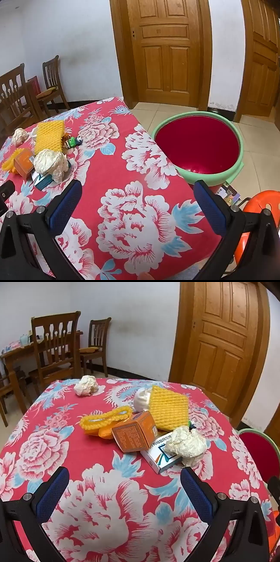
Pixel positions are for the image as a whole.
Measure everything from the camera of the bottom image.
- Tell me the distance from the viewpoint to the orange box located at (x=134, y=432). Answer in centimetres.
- ~17.7 centimetres
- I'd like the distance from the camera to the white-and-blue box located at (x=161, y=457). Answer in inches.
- ~7.4 inches
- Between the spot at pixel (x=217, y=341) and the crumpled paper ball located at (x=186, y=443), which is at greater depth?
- the spot at pixel (x=217, y=341)
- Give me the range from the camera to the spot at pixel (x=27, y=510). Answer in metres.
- ~0.040 metres
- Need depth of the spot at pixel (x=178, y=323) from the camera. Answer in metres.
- ~1.075 metres
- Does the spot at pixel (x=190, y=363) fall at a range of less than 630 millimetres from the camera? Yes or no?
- no
